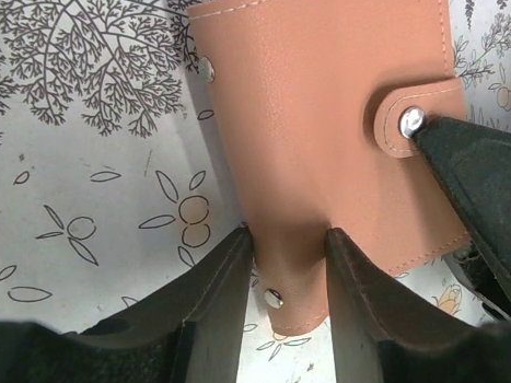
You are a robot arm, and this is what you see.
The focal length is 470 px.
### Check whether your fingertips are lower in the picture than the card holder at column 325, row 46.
Yes.

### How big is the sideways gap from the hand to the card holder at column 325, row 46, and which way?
1.1cm to the right.

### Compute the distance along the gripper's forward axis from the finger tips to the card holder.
2.9cm.

